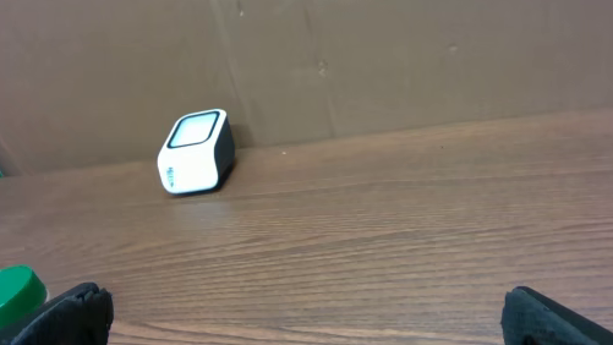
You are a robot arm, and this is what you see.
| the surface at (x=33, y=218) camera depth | 66.1 cm. |
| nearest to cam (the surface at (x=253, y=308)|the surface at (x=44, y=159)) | The surface at (x=253, y=308). |
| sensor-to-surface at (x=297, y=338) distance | 32.0 cm. |
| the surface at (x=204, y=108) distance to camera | 70.2 cm. |
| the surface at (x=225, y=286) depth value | 39.6 cm. |
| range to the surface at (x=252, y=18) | 60.1 cm. |
